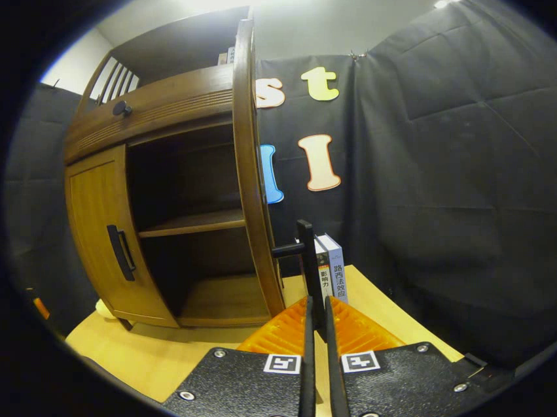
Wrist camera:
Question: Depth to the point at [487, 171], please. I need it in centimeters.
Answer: about 36.0 cm

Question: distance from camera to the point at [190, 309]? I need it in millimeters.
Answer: about 509 mm

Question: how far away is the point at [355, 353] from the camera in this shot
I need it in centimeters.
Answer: about 6.0 cm

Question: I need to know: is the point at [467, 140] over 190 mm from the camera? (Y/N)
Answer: Y

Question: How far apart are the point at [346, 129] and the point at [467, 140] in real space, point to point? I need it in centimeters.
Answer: about 72.9 cm

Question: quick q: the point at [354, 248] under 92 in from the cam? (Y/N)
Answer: Y

